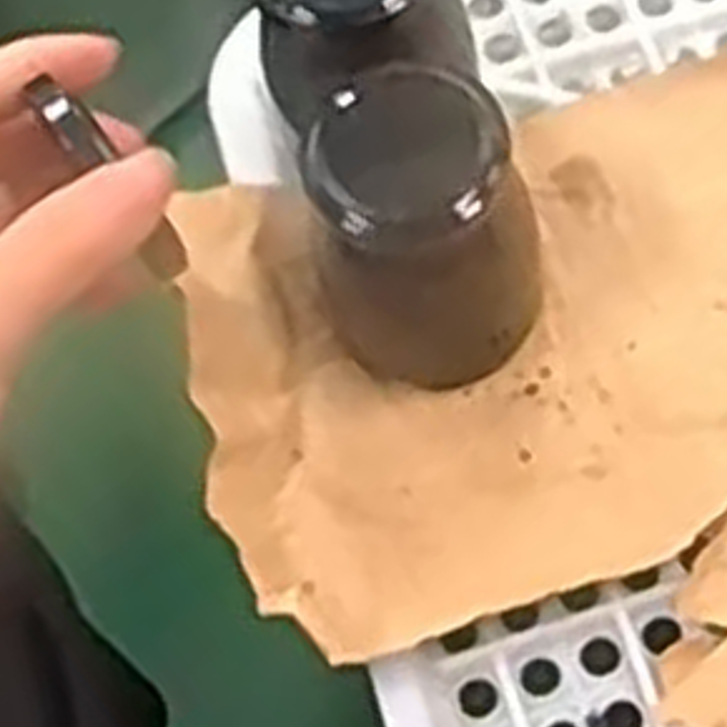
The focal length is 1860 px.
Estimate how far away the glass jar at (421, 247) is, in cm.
56.0
